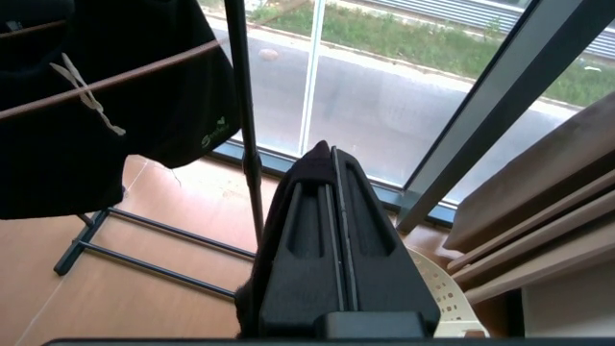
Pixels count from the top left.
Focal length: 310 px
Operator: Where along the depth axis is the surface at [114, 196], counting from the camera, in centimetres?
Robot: 70.1 centimetres
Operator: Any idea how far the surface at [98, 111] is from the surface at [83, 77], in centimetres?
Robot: 5.9 centimetres
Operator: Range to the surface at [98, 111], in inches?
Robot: 19.3 inches
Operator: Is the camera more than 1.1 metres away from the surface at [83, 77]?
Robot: Nope
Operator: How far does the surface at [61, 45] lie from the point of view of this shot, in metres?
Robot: 0.423 metres
